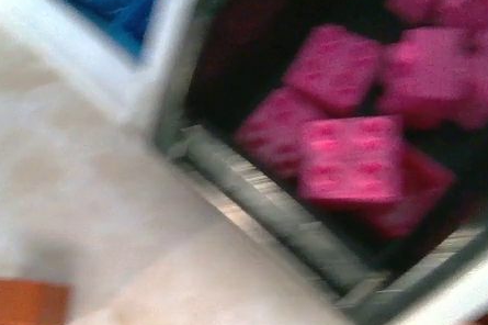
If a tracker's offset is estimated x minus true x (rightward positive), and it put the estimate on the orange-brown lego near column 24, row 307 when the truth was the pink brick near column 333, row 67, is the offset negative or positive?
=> negative
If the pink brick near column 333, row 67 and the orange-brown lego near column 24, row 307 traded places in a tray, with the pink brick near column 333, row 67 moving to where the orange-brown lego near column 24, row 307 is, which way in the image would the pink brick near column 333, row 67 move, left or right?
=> left
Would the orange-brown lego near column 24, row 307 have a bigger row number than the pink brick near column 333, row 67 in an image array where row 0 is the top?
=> yes
